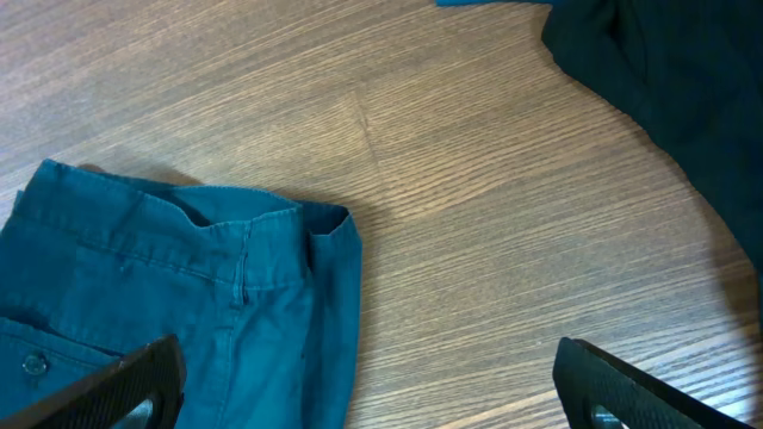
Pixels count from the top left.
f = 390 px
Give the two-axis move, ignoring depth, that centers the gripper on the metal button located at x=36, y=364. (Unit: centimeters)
23.9 to the left; 13.6 down

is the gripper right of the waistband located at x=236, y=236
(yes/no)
Yes.

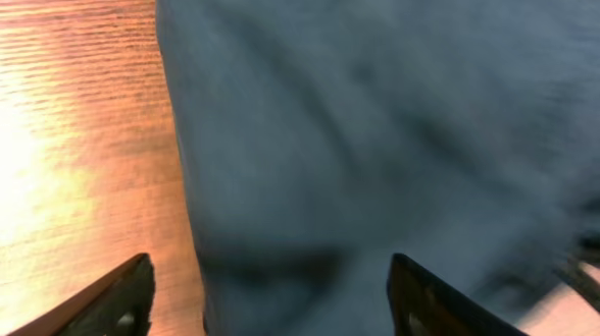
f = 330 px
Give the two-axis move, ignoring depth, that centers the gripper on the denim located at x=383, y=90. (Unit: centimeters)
4.9 to the right; 3.3 up

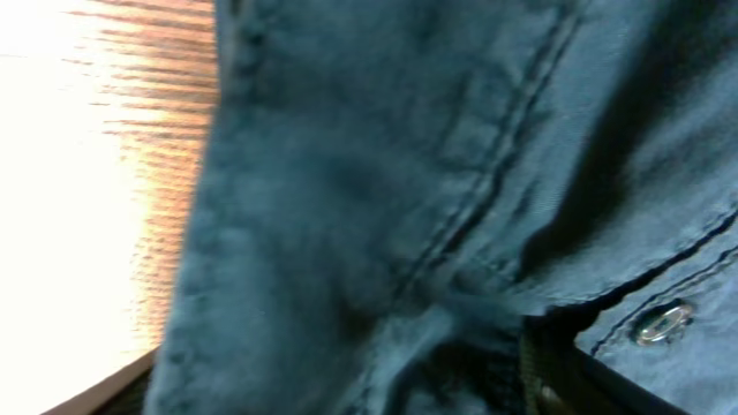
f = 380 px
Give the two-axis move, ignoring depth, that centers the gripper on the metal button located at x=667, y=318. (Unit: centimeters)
7.5 to the right; 0.7 up

